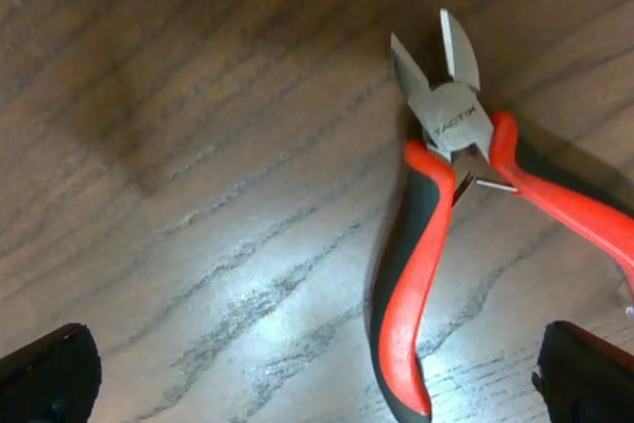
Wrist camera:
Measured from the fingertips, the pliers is 5.9 cm away.
